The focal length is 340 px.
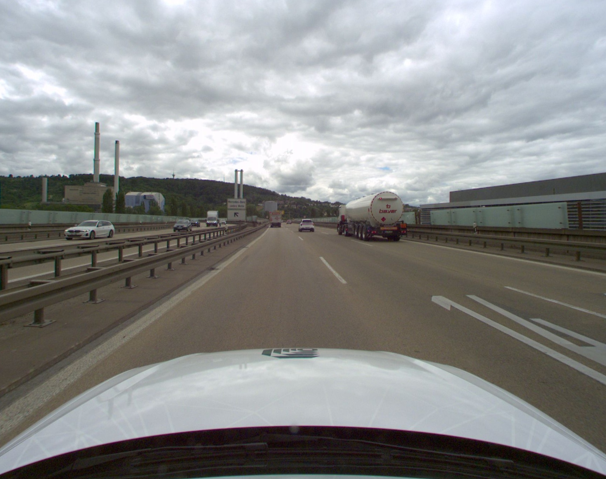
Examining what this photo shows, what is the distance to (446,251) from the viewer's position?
15.9 metres

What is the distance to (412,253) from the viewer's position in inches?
610

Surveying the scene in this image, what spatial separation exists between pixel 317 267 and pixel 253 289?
12.4ft

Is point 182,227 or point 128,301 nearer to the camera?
point 128,301

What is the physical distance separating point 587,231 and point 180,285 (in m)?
13.8

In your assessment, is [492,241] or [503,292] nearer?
[503,292]

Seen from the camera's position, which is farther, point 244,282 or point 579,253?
point 579,253

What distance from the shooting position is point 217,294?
7067mm

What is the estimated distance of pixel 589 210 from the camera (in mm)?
12787

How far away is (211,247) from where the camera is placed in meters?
15.3

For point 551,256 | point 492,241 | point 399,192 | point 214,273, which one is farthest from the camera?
point 399,192

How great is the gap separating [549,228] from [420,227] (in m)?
13.5

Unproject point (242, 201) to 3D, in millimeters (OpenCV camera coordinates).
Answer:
(-5247, -3229, 28747)

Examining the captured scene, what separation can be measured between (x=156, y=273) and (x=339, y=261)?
6478mm

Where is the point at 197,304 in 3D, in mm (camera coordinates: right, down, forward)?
(-1996, 1178, 6333)

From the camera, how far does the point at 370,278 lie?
900cm

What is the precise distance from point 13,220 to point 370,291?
88.1 feet

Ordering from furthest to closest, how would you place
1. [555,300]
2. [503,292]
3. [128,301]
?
[503,292], [555,300], [128,301]

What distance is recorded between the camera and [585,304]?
637cm

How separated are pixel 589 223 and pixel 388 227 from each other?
34.7ft

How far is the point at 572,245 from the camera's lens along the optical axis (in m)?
11.9

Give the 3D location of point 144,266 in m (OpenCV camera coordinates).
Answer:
(-3.43, 0.56, 7.21)

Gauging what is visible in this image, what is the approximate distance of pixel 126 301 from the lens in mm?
6058
